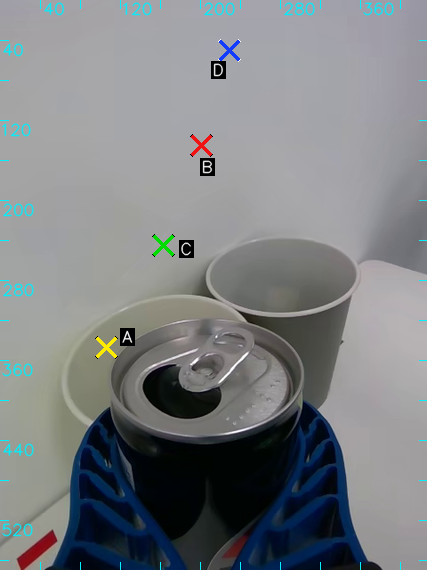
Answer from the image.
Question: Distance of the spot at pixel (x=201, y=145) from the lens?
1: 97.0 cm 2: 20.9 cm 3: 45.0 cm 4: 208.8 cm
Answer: 3

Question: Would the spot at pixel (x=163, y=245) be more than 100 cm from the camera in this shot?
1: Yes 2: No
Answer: 2

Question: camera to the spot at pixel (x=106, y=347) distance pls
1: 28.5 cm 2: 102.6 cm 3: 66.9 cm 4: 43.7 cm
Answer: 4

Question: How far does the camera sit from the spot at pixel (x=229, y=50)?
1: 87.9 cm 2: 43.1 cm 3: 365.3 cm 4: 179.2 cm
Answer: 2

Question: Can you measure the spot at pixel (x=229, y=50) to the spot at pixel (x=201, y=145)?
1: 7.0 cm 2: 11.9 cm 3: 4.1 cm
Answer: 2

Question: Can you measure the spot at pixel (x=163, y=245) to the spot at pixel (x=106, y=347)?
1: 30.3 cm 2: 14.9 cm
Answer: 2

